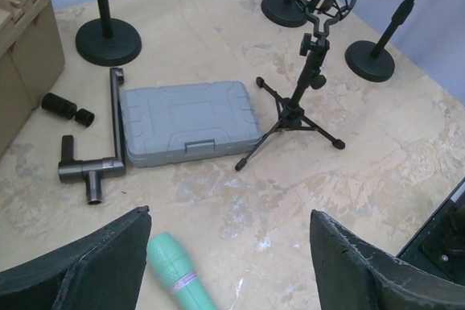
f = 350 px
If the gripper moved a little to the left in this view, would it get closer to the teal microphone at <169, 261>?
yes
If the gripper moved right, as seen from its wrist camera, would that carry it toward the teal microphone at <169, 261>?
no
